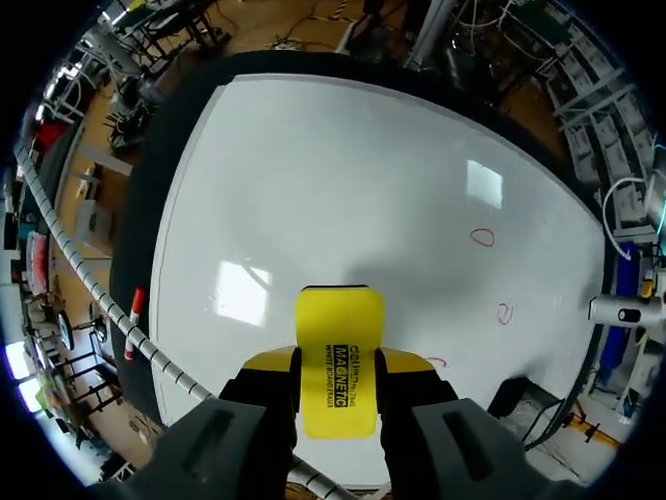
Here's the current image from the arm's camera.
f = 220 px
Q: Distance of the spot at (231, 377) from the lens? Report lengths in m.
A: approximately 0.205 metres
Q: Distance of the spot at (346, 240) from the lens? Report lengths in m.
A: approximately 0.212 metres
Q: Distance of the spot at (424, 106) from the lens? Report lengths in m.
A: approximately 0.219 metres
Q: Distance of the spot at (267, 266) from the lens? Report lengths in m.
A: approximately 0.210 metres
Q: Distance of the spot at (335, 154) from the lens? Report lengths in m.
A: approximately 0.214 metres
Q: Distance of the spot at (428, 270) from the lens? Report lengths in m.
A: approximately 0.214 metres
